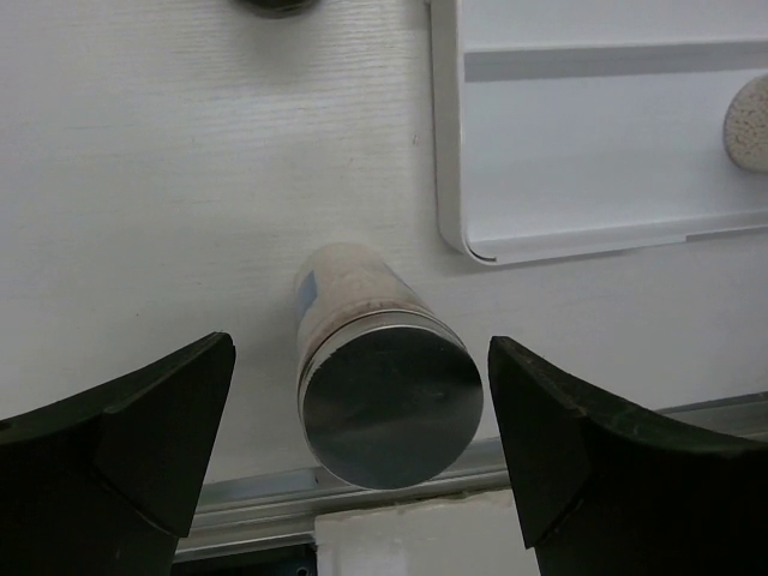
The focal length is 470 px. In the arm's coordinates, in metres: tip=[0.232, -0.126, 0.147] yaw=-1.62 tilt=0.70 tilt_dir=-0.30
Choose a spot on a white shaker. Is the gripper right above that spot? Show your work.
White shaker: pixel (384, 414)
Spot straight below the gripper: (358, 345)
Gap right in the image ≈ 0.006 m
Gap up in the image ≈ -0.017 m
Image right, in the arm's axes = (cos(yaw), sin(yaw)) = (cos(-1.62), sin(-1.62)) = (-0.049, -0.999)
Image up, in the arm's axes = (-sin(yaw), cos(yaw)) = (0.999, -0.049)
Move = gap right × image right + gap up × image up = 0.006 × (-0.049, -0.999) + (-0.017) × (0.999, -0.049) = (-0.017, -0.005) m
Target = tip + move = (0.232, -0.126) + (-0.017, -0.005) = (0.215, -0.131) m
Length of the move = √((-0.017)² + (-0.005)²) = 0.018 m
Lined up (within 0.02 m)? 0.018 < 0.02, so yes
